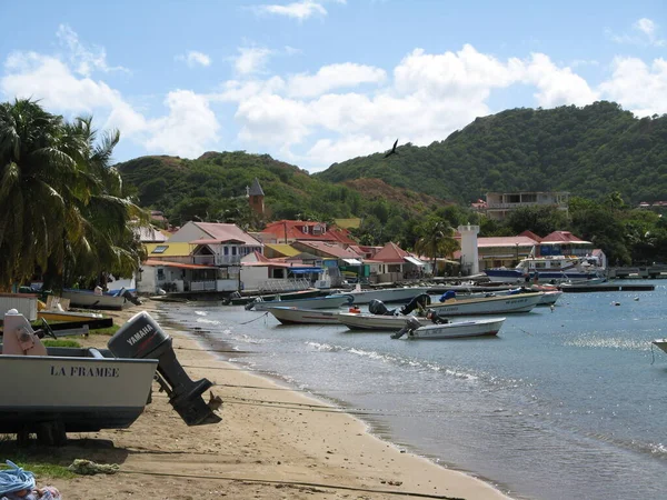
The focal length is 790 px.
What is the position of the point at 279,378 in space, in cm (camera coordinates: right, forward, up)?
(-154, 2262, -366)

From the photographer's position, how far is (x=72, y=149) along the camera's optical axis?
3256 centimetres

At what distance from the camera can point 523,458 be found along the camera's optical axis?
42.8 feet

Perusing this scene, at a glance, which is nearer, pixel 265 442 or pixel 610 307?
pixel 265 442

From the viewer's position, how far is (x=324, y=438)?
13828 millimetres

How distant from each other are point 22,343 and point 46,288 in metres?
27.7

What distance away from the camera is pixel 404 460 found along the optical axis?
12438 millimetres

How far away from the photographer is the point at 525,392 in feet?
66.2

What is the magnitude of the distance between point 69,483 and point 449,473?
565cm

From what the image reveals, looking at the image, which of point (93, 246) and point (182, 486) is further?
point (93, 246)

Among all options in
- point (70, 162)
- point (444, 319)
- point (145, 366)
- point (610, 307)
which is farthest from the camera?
point (610, 307)

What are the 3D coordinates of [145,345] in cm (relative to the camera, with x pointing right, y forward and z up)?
(-270, 1137, -136)

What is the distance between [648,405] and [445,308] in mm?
26767

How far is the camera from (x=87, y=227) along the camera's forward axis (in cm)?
3809

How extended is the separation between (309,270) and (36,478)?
7120 cm

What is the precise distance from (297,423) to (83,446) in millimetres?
5239

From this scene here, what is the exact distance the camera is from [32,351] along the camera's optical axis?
35.3ft

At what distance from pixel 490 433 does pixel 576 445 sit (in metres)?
1.57

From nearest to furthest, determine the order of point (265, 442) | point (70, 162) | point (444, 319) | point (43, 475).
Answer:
1. point (43, 475)
2. point (265, 442)
3. point (70, 162)
4. point (444, 319)

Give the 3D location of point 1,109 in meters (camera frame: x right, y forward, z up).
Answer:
(-12.49, 29.88, 5.29)

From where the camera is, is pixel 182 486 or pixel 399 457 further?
pixel 399 457

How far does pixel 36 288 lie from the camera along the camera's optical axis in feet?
147

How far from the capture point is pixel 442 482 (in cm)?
1113
